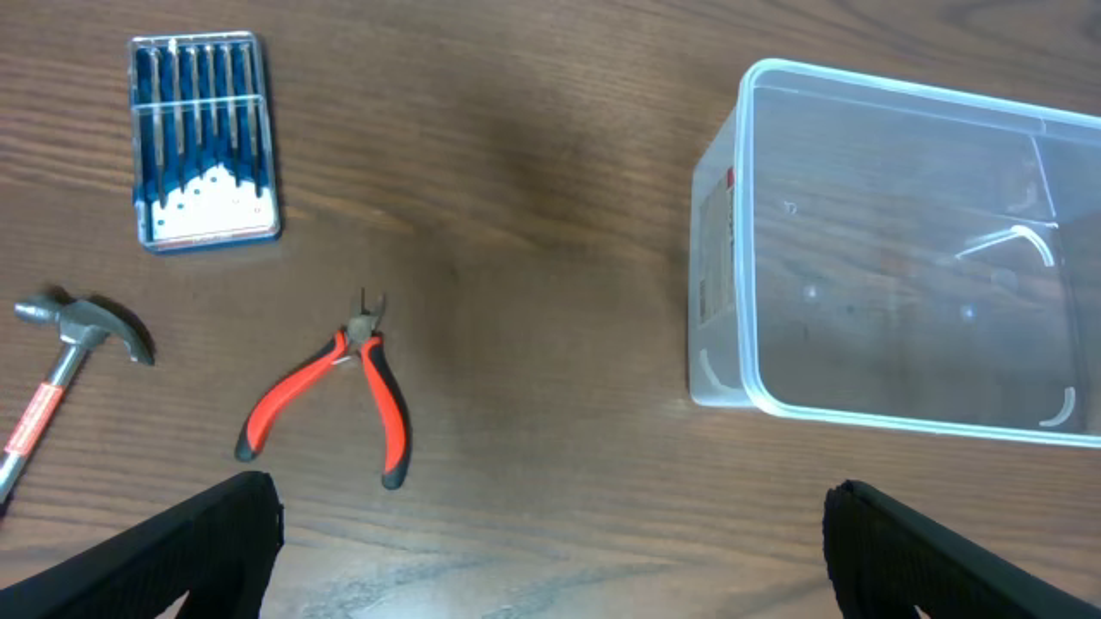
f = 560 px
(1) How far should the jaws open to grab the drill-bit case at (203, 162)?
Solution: 7.4 cm
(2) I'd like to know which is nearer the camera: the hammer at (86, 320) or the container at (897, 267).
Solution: the hammer
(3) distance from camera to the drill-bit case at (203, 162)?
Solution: 32.2 cm
